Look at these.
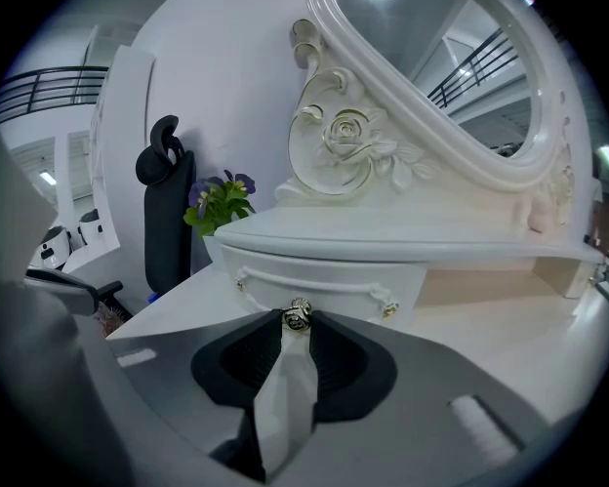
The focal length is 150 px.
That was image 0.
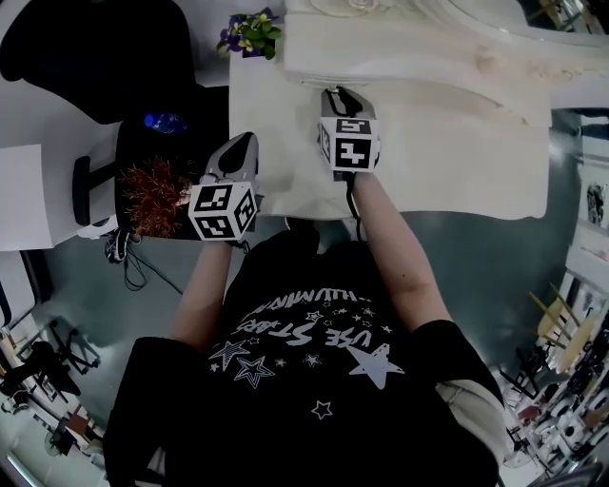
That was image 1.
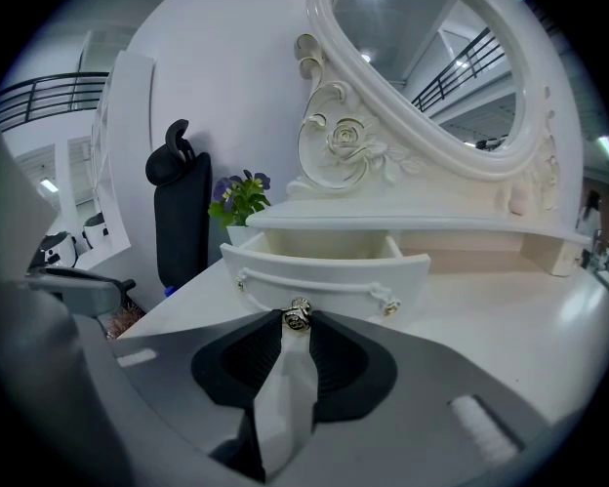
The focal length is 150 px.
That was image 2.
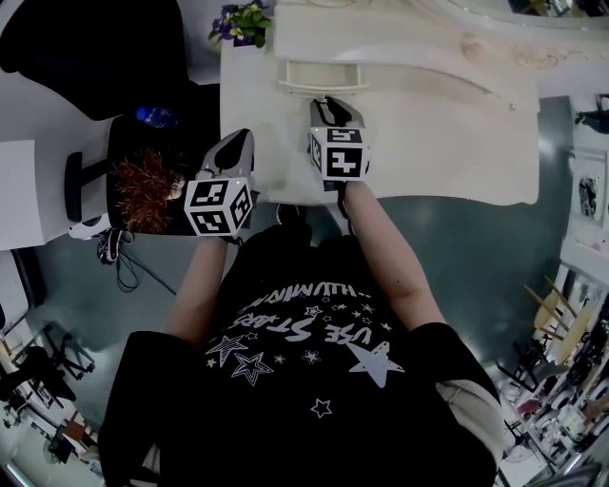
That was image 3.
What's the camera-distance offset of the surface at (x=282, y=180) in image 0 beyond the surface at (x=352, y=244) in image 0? 204 millimeters
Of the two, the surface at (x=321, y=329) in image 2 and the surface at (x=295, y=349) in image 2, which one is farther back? the surface at (x=295, y=349) in image 2
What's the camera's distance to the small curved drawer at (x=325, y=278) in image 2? 105 millimeters
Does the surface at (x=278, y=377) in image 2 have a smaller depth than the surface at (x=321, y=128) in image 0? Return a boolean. true
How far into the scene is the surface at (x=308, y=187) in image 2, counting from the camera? 252 millimeters
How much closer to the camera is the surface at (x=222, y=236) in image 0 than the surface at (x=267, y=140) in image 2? 188 millimeters
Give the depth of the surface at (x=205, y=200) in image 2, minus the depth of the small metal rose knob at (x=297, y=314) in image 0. 188 millimeters
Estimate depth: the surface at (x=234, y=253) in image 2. 124 millimeters
